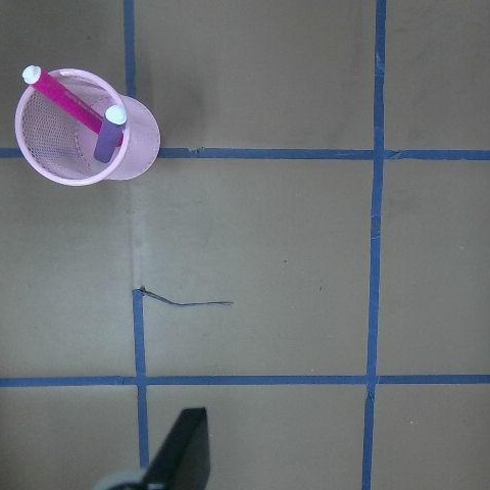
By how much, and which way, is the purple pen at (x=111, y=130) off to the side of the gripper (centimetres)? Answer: 17.0 centimetres to the left.
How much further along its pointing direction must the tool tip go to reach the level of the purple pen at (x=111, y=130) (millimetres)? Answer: Roughly 222 millimetres.
